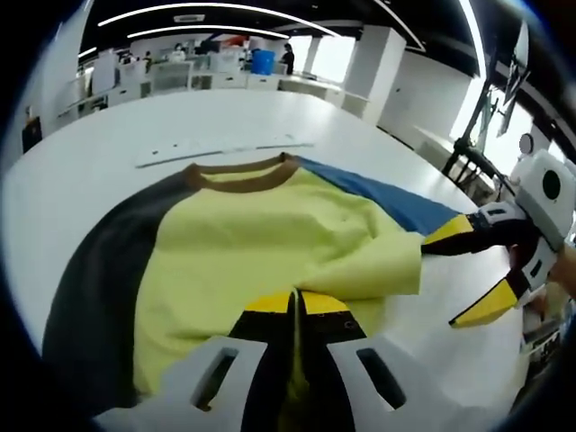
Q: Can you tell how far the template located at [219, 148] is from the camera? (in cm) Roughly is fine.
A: 25 cm.
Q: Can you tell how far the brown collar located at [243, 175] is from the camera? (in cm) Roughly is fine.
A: 21 cm.
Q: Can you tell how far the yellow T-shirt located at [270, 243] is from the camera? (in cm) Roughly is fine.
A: 15 cm.
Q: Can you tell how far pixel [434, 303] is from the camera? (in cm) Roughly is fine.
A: 13 cm.
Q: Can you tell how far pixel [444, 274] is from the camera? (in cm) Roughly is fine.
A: 16 cm.
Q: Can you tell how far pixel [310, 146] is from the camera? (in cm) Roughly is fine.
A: 33 cm.
